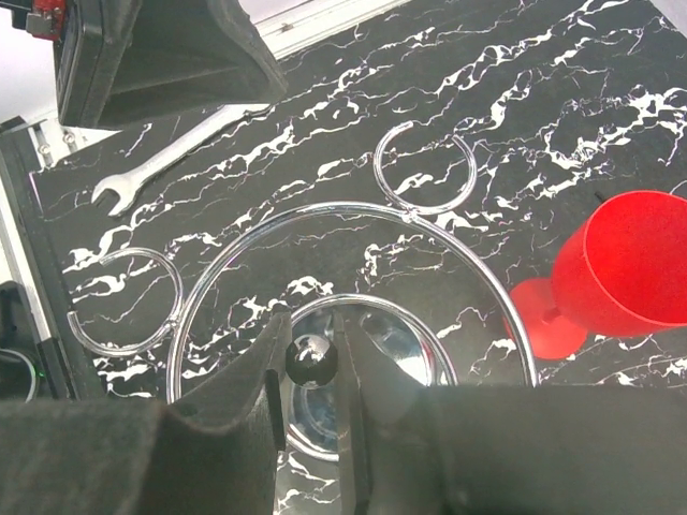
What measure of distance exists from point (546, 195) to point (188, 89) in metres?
0.396

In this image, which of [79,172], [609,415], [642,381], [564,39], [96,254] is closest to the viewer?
[609,415]

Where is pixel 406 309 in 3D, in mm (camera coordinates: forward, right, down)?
(429, 57, 48)

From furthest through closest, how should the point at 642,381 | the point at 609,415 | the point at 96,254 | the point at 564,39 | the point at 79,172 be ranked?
the point at 564,39 → the point at 79,172 → the point at 96,254 → the point at 642,381 → the point at 609,415

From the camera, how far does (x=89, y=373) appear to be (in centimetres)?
41.3

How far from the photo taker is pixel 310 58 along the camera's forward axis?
52.0 centimetres

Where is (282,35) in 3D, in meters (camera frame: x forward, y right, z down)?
(0.553, -0.073, -0.265)

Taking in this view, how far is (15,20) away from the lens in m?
0.134

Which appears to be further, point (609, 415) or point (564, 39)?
point (564, 39)

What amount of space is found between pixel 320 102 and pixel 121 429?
0.498 meters

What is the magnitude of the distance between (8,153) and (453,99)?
1.616 feet

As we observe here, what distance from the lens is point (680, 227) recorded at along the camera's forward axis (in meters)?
0.295

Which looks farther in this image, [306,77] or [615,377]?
[306,77]

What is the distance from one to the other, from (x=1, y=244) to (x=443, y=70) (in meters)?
0.500

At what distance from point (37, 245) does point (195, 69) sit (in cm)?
40.2

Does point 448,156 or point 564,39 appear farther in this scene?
point 564,39

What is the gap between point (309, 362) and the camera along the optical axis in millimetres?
125

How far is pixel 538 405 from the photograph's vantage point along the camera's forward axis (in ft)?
0.137

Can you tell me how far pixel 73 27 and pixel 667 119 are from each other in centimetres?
55.8

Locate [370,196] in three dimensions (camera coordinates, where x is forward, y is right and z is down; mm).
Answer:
(467, 27, -60)

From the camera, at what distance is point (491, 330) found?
1.396ft

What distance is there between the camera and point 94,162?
0.480 meters

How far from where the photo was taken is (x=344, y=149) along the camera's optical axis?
1.587 ft
